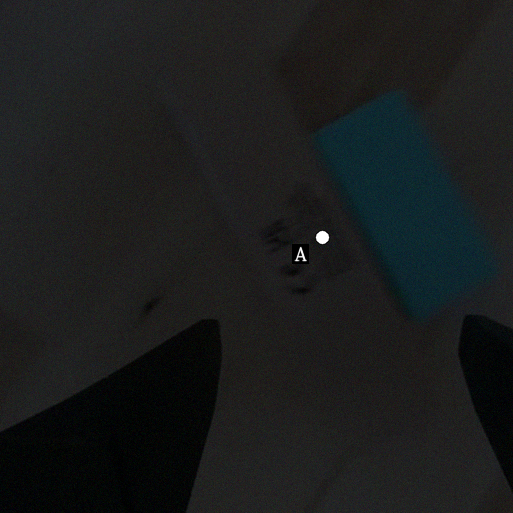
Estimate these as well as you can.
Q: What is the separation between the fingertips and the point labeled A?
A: 3.9 cm
